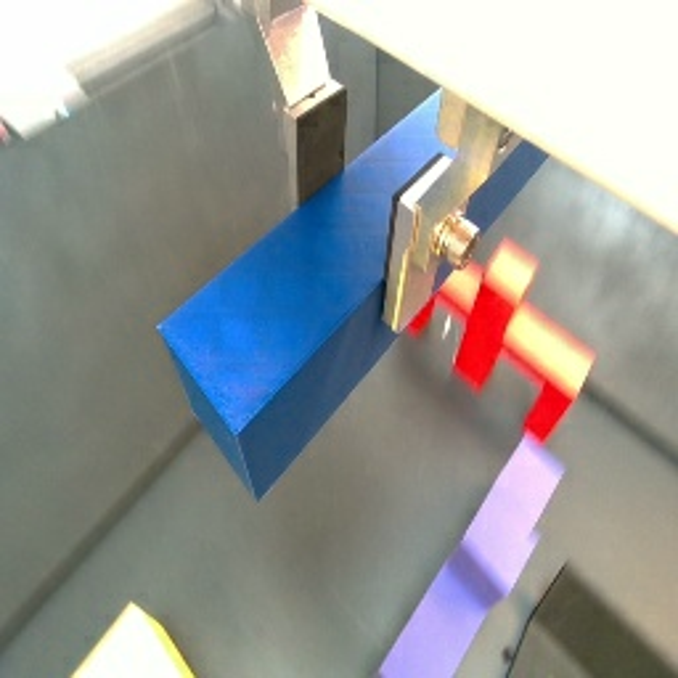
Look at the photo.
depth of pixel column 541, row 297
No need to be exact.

approx. 16 inches

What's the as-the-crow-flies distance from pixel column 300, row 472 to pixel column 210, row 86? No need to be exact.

approx. 10 inches

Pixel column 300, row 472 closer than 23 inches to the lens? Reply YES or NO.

YES

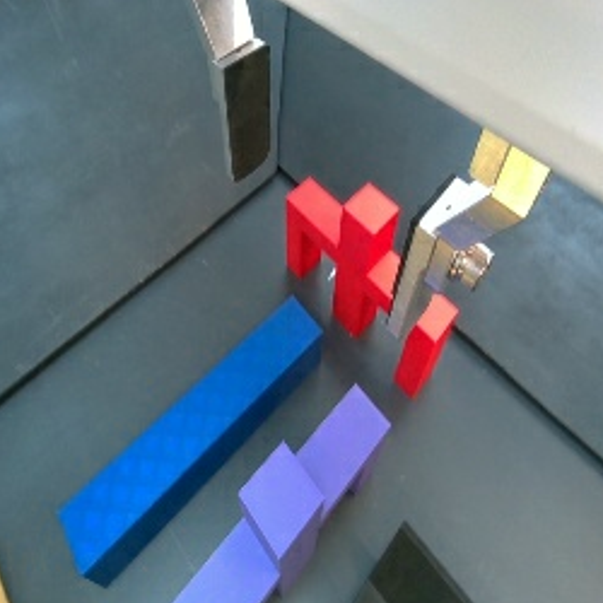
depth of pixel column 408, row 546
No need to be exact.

approx. 9 inches

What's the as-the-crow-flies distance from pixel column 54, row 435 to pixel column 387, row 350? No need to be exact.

approx. 11 inches

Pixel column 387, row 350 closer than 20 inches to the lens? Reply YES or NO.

YES

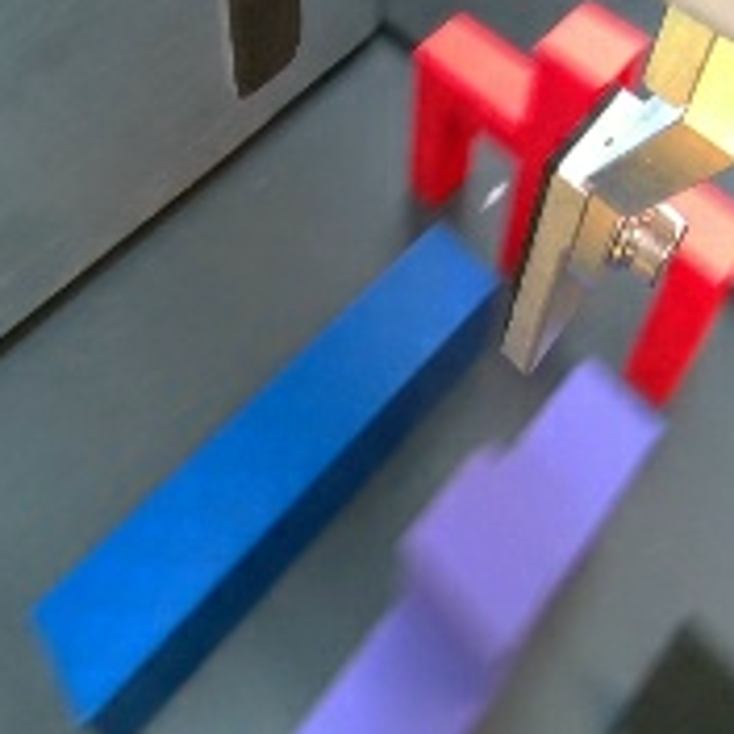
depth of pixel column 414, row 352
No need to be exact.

approx. 11 inches

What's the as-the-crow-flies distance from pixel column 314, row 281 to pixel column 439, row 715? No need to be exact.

approx. 7 inches

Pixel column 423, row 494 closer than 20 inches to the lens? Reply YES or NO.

YES

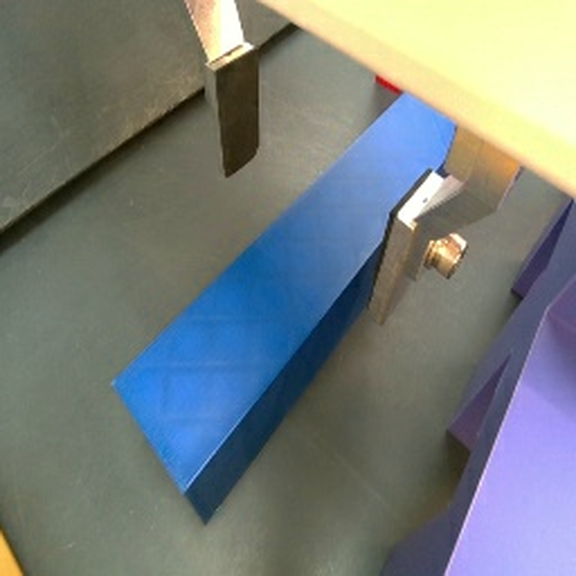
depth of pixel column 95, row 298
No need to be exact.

approx. 7 inches

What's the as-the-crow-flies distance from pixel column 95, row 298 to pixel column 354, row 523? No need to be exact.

approx. 5 inches

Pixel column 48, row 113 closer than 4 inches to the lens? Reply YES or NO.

NO

